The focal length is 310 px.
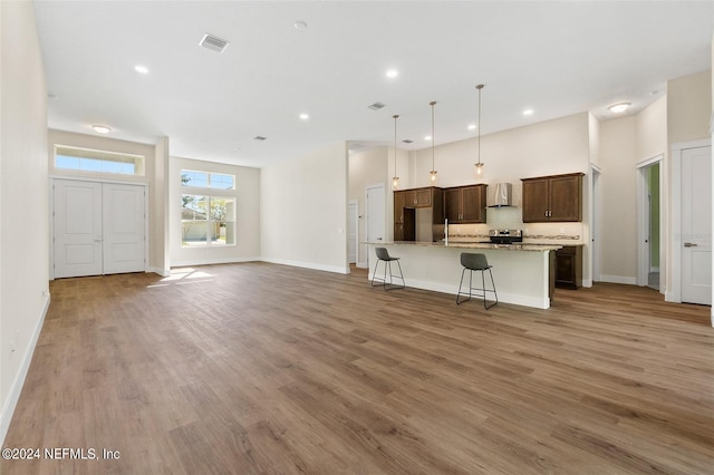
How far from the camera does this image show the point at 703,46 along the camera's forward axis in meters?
3.98

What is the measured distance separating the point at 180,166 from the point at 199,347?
8.63 metres

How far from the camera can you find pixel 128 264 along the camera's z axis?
27.2 ft

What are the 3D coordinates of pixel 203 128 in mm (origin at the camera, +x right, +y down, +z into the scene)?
(-3608, -2558, 7176)

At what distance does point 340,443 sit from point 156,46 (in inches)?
194

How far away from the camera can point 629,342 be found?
3.22 m

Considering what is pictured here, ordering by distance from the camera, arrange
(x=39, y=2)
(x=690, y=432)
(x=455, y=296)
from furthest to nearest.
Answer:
(x=455, y=296) > (x=39, y=2) > (x=690, y=432)

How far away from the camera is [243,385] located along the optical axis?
93.3 inches

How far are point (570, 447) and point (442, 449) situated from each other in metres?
0.70

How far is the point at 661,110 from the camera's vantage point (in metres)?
5.57

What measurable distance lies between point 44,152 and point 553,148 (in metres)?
8.99

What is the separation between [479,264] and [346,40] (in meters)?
3.56

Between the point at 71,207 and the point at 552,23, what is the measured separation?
33.6 ft

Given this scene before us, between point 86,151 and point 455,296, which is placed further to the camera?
point 86,151

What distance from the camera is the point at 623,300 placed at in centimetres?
509

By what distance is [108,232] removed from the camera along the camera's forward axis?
7.99 m

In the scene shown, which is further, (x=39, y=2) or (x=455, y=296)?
(x=455, y=296)

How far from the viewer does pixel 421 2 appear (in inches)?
126

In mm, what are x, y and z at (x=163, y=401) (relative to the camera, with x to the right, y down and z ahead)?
(-1354, 1151, 2135)

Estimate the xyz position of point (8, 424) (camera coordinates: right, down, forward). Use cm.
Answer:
(-212, 114, 186)

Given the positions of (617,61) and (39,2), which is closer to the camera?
(39,2)

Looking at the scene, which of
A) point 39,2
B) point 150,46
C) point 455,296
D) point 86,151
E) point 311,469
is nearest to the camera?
point 311,469

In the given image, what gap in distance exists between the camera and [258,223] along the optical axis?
11789 millimetres
